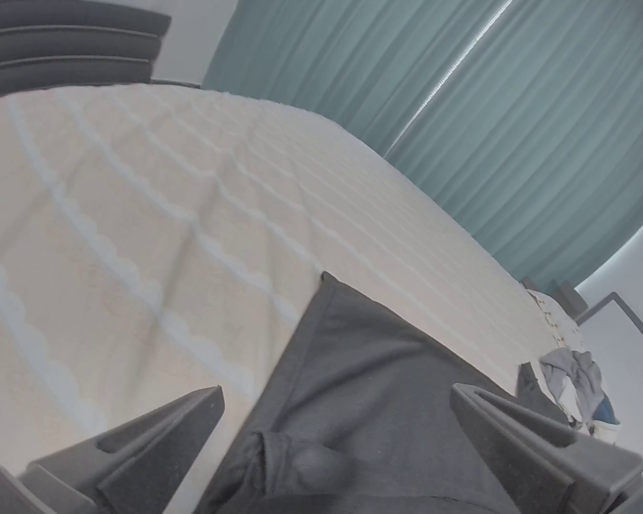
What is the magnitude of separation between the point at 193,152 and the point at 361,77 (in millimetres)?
1539

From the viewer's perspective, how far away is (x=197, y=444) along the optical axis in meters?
0.071

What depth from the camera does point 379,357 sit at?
0.216 meters

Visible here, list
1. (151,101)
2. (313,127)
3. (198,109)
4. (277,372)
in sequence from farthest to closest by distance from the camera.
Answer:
(313,127), (198,109), (151,101), (277,372)

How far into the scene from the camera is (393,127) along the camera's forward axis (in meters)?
1.428

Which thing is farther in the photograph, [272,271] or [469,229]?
[469,229]

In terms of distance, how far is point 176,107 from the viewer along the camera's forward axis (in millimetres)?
358

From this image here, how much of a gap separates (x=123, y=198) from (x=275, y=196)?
0.186m

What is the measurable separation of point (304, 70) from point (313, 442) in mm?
1947

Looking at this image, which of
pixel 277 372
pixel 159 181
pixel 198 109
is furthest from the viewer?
pixel 198 109

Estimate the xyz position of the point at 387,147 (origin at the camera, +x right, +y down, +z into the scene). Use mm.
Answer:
(413, -707, 1485)

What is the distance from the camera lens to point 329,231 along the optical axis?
34.1 centimetres

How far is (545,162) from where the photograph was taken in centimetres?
112.5

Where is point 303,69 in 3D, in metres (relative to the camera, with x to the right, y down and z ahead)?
(-0.137, -1.297, 1.480)

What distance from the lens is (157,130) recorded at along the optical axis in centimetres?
28.6

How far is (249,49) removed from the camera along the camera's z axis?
1532mm

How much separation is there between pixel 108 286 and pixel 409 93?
1.703m

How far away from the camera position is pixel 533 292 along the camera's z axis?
47.91 inches

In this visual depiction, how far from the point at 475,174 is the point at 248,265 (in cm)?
160.0

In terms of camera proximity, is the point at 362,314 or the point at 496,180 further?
the point at 496,180

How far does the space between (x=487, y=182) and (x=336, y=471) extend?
1.686m

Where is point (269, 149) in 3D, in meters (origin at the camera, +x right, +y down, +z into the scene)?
(-0.098, -0.202, 0.441)
